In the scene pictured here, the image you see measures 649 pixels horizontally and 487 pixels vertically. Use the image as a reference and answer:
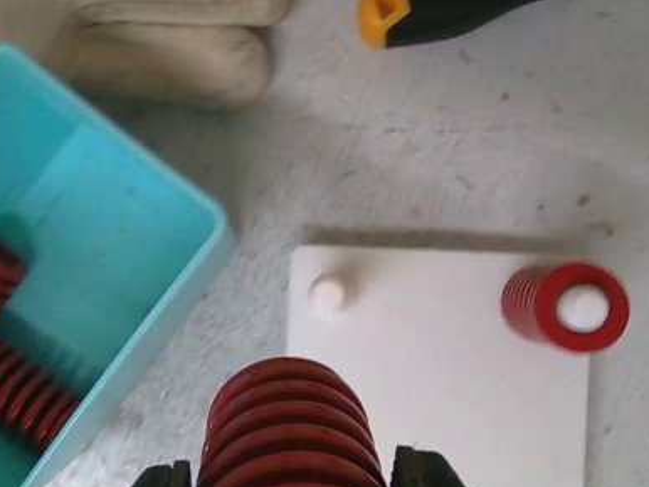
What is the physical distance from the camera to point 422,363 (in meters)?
0.276

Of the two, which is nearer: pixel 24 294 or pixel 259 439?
pixel 259 439

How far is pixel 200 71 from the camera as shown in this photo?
27.2 cm

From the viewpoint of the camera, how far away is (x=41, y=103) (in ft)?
0.848

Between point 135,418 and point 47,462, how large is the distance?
0.065 meters

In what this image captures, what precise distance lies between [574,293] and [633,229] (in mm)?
88

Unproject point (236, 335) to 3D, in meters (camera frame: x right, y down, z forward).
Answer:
(-0.039, 0.040, 0.283)

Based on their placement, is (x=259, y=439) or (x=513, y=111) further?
(x=513, y=111)

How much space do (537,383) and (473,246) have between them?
6.2cm

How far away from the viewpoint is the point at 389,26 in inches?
10.32

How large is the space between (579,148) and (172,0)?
0.181 meters

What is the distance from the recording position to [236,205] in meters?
0.287

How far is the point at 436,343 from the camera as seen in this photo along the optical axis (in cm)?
27.7

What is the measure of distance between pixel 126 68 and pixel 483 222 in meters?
0.163

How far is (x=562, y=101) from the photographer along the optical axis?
0.927ft

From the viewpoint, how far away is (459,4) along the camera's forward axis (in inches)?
10.31

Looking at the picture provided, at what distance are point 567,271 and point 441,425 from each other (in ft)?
0.303

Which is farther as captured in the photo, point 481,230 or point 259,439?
point 481,230

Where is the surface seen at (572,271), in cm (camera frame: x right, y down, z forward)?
(7.9, 0.9, 21.4)

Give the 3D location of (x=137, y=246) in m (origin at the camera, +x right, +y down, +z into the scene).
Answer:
(-0.084, 0.001, 0.286)

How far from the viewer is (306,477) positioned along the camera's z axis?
0.085 m
